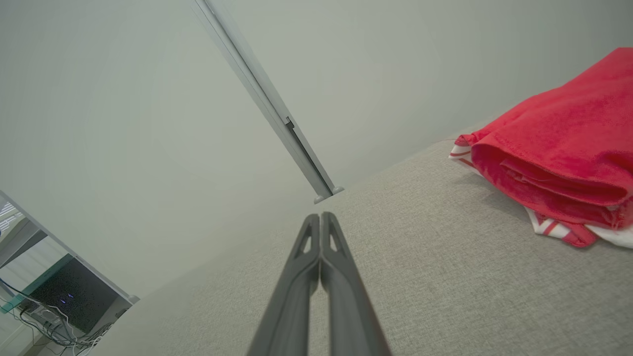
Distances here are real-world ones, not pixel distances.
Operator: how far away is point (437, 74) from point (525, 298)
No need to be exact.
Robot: approx. 62 cm
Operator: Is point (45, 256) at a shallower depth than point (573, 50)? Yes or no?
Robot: no
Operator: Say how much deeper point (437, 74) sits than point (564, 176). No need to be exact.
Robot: approx. 45 cm
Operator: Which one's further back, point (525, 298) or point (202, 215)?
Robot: point (202, 215)
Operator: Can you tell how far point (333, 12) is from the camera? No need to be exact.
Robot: approx. 57 cm
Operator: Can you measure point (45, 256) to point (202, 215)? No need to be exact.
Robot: approx. 136 cm
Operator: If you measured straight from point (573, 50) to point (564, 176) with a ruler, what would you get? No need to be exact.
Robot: approx. 70 cm
